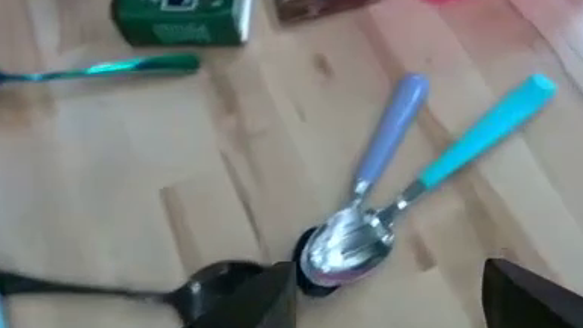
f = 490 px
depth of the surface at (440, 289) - 264 mm
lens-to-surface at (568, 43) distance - 331 mm
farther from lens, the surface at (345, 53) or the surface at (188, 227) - The surface at (345, 53)
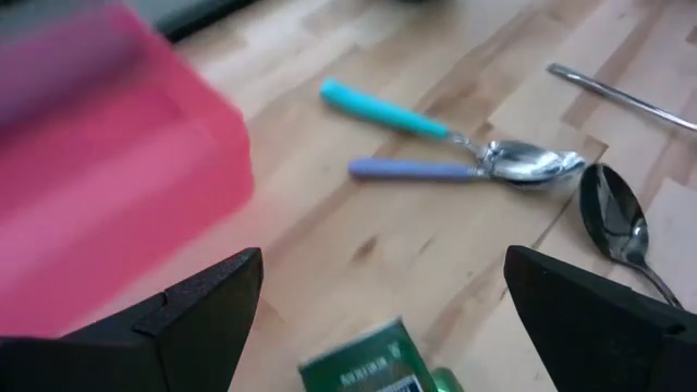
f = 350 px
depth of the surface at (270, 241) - 234 mm
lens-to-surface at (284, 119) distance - 289 mm
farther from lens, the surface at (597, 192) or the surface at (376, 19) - The surface at (376, 19)
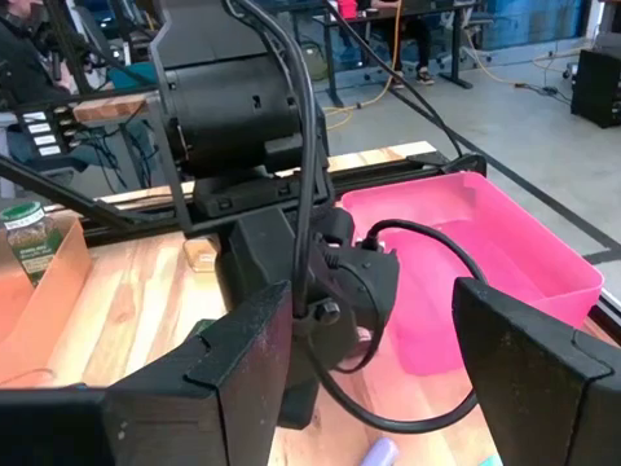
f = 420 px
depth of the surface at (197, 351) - 69 mm
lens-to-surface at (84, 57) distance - 1639 mm
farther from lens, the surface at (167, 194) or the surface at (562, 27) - The surface at (562, 27)
